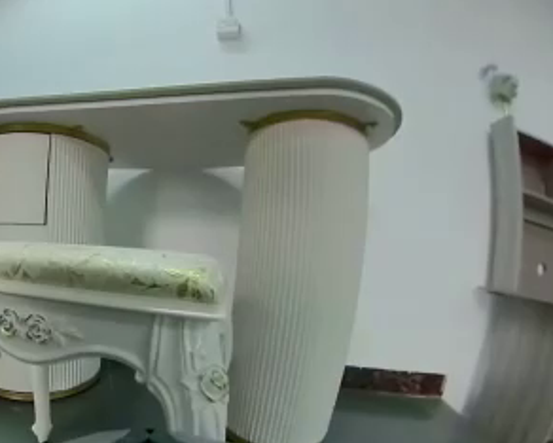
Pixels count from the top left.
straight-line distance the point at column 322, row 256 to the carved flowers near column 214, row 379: 42.0 cm
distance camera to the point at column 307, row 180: 59.8 cm
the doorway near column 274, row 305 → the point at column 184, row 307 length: not in frame
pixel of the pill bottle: not in view
